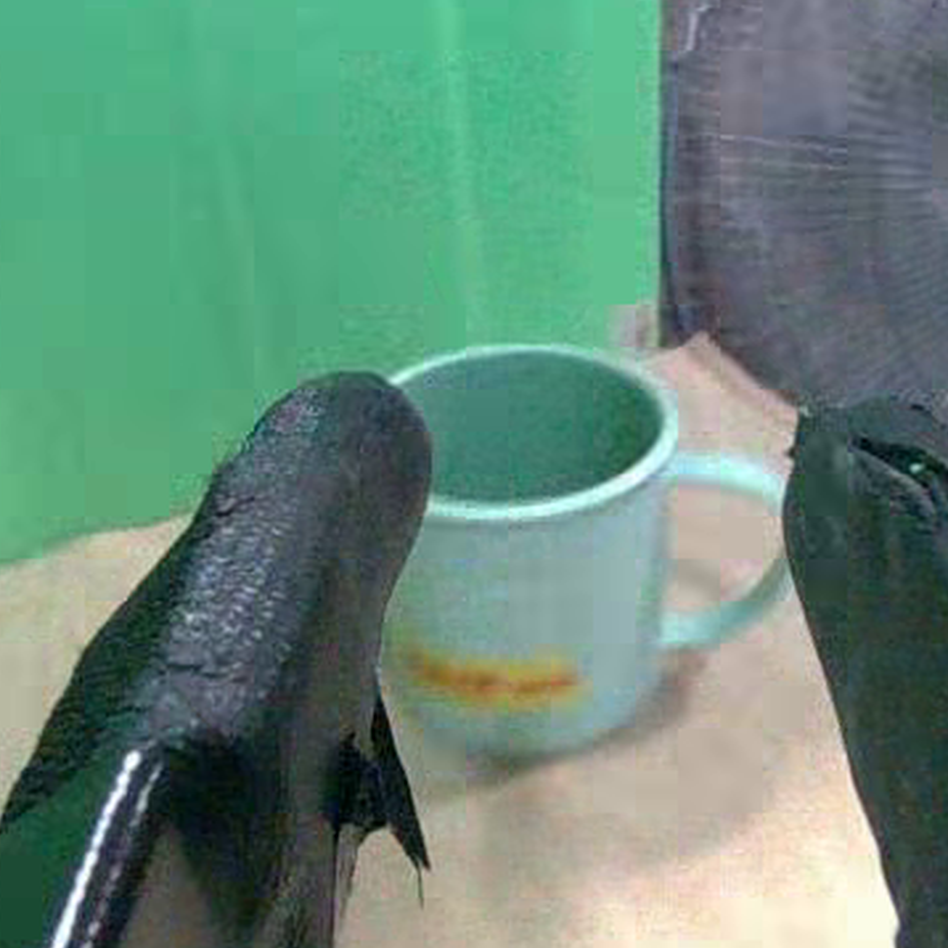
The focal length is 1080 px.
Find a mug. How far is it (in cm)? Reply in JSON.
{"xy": [528, 631], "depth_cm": 25.1}
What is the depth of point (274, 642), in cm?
6.4
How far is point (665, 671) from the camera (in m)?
0.29
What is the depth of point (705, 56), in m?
0.52
